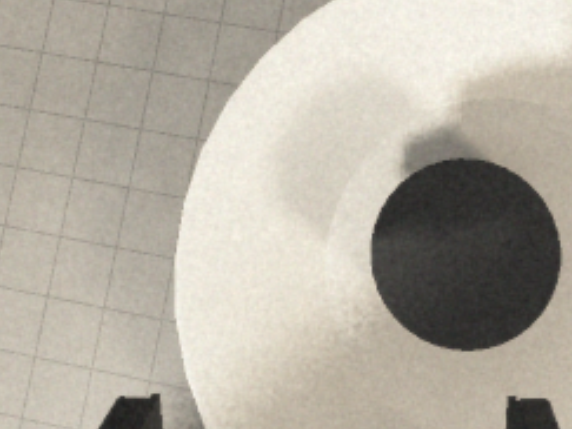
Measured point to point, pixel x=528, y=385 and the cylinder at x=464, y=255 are 0.05 meters apart.
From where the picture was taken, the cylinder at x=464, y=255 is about 0.17 meters away.
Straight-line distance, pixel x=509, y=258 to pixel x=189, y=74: 0.12 meters.
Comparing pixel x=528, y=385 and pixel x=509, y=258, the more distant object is pixel x=528, y=385.
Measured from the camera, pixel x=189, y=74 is 0.22 meters away.
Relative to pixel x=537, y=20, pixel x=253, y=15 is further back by 0.04 meters.
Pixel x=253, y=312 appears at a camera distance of 0.21 meters.
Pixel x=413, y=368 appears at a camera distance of 0.21 meters.
